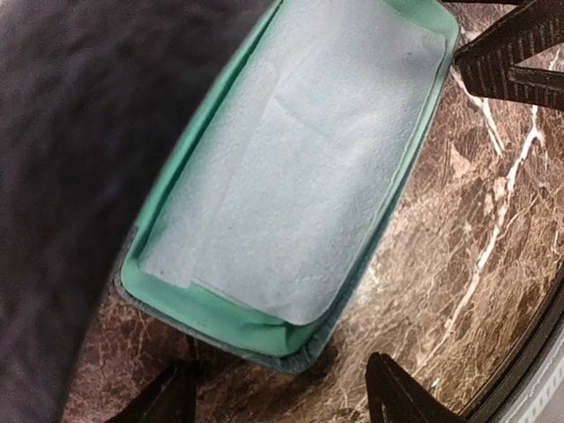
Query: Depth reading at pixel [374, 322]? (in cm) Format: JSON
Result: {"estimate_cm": 11.0}
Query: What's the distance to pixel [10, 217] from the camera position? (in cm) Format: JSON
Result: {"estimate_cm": 8.0}
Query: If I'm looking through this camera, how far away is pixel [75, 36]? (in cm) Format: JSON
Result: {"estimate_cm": 8.3}
